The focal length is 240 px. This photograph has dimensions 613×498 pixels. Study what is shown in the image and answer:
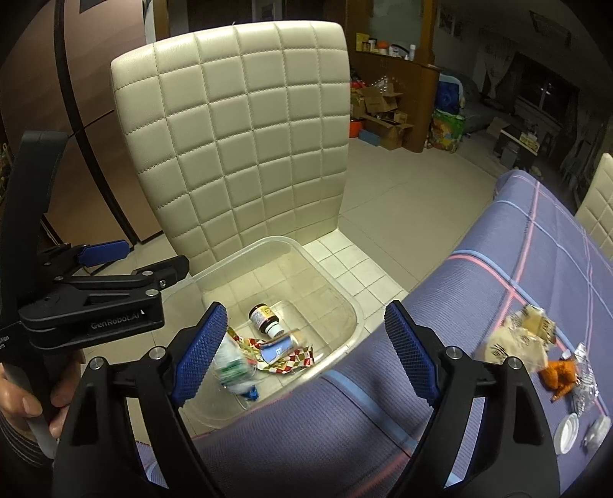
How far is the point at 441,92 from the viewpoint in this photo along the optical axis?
1745mm

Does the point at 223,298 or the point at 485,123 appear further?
the point at 485,123

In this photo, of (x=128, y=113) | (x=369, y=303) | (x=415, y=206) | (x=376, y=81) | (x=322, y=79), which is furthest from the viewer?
(x=376, y=81)

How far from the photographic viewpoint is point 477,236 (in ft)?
0.690

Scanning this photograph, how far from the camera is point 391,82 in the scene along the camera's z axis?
1644 mm

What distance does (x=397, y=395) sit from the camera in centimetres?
11.2

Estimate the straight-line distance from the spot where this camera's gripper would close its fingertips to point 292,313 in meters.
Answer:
0.346

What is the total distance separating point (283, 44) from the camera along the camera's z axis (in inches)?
10.46

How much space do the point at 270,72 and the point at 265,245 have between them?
0.280m

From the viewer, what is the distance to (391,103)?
5.644 feet

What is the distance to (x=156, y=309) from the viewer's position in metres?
0.096

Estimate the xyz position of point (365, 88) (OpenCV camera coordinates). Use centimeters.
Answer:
(52.1, -138.0, 169.4)

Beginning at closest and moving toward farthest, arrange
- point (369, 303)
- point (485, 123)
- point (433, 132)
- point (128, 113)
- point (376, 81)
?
1. point (128, 113)
2. point (369, 303)
3. point (376, 81)
4. point (433, 132)
5. point (485, 123)

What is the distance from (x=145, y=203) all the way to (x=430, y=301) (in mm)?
1351

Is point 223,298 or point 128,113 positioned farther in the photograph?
point 223,298

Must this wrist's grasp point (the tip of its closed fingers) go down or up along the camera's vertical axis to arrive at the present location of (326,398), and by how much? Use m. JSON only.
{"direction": "down", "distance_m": 0.054}

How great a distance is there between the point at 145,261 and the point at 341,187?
3.842ft

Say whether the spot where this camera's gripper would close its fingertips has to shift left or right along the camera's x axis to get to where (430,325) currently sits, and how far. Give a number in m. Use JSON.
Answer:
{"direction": "right", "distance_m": 0.087}

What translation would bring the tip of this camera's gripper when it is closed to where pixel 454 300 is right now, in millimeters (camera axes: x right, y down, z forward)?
(115, 7, 25)

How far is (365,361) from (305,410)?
0.049 m

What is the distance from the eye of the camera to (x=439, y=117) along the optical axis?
1834mm

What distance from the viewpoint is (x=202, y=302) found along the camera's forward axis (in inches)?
14.40

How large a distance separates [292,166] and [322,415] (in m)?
0.391

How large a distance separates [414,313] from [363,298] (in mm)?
349

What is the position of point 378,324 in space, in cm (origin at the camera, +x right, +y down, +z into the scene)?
(15.1, 16.4, 45.6)

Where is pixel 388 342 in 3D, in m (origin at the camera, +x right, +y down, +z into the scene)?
(0.055, 0.065, 0.143)

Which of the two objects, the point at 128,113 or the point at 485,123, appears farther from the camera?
the point at 485,123
